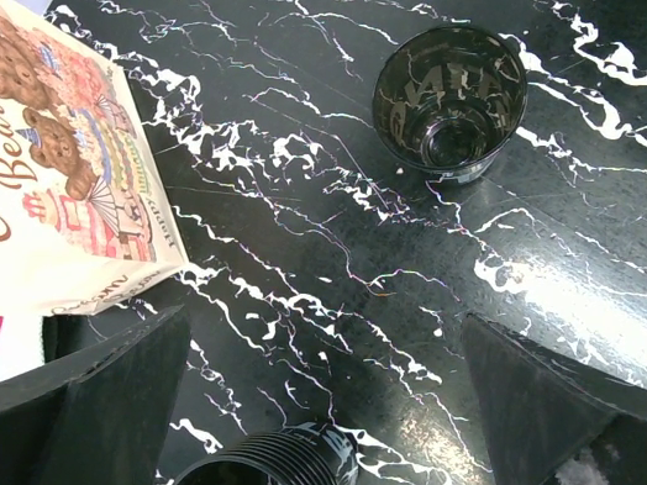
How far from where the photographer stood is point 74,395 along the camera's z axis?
8.4 centimetres

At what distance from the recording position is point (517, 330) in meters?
0.34

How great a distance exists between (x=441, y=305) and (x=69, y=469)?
0.30 m

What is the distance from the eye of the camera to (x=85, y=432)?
87 mm

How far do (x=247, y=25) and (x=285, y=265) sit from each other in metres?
0.22

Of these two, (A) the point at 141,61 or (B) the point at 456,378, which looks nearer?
(B) the point at 456,378

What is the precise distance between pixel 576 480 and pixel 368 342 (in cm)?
28.8

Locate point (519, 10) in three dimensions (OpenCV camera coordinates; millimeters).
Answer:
(147, -174, 364)

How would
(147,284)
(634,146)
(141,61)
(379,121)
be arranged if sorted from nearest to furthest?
(379,121) < (634,146) < (147,284) < (141,61)

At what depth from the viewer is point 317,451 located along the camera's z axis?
28.7cm

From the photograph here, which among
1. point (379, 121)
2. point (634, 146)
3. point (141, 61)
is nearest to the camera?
point (379, 121)

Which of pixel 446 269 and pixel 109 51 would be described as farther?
pixel 109 51

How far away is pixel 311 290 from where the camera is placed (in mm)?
384

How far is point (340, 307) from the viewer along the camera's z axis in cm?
37.6

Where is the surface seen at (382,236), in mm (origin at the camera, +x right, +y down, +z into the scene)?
(45, -4, 373)

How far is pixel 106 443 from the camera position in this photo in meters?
0.10

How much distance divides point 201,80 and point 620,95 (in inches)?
13.29

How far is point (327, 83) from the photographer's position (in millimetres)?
403

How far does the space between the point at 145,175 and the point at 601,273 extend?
0.36 m

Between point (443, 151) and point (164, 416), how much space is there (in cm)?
29.6

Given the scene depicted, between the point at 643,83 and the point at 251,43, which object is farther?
the point at 251,43

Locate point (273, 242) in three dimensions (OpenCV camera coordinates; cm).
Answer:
(-4.1, 0.0, 39.9)

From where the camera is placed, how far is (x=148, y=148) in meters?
0.44
